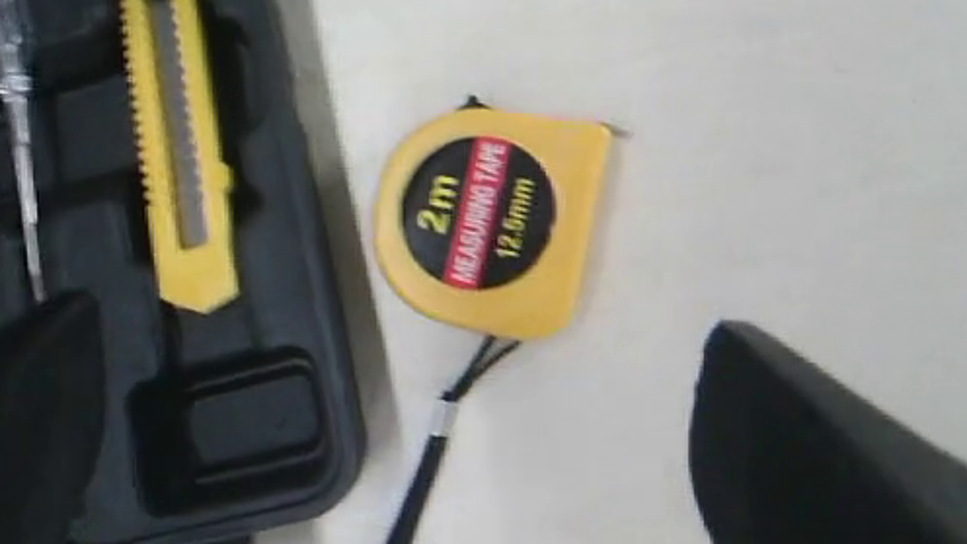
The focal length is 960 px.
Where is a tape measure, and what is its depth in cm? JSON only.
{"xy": [488, 199], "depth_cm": 25.5}
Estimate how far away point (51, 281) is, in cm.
26.9
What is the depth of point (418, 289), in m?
0.26
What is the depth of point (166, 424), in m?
0.27
